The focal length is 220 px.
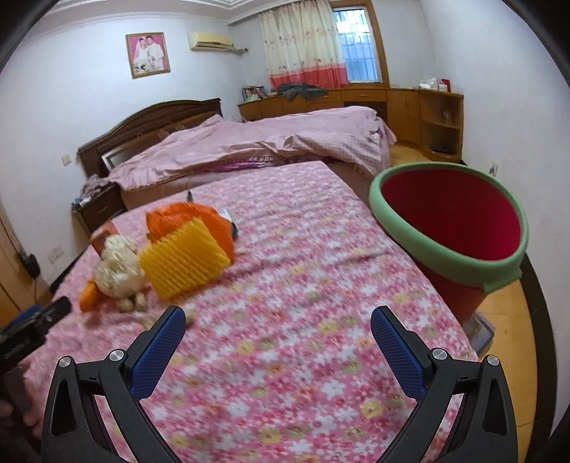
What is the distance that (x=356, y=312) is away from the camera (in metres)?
0.149

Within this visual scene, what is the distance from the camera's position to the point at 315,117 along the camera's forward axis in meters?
1.565

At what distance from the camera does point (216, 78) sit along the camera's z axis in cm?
248.6

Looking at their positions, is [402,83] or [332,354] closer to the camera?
[332,354]

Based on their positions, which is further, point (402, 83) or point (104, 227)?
point (402, 83)

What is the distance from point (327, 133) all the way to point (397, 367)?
777 millimetres

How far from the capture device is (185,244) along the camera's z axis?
0.639 feet

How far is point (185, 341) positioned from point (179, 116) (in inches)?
107.98

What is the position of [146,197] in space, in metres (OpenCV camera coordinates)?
(-0.899, -0.309, 1.265)

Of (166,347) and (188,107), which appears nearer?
(166,347)

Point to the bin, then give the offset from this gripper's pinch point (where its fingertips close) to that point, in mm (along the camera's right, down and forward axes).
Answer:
[448,228], offset (310, -65, 190)

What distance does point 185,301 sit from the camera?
0.626 ft

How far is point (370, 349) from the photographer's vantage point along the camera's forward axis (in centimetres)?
12.3

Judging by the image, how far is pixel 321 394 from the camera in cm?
10.8

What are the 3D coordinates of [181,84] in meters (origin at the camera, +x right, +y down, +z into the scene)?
(-1.230, -1.986, 2.017)

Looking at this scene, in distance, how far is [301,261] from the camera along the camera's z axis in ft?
0.680

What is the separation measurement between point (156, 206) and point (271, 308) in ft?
1.336

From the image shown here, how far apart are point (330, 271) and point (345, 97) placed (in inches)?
119.99
